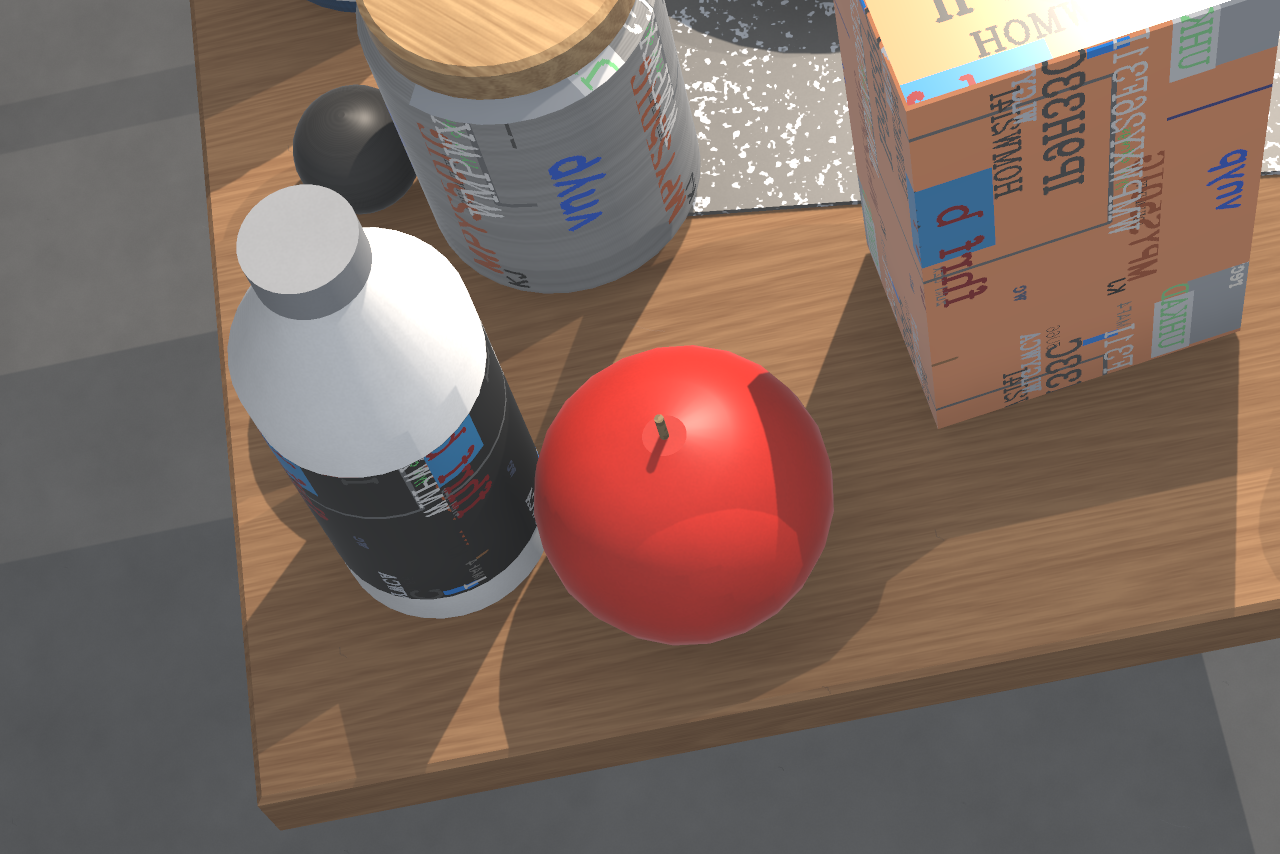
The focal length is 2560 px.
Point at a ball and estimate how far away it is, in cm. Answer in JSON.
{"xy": [353, 149], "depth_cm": 77.3}
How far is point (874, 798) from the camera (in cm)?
143.3
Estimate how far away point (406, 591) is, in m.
0.725
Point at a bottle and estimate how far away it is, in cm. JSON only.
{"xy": [384, 404], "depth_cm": 63.4}
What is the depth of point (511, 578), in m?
0.736
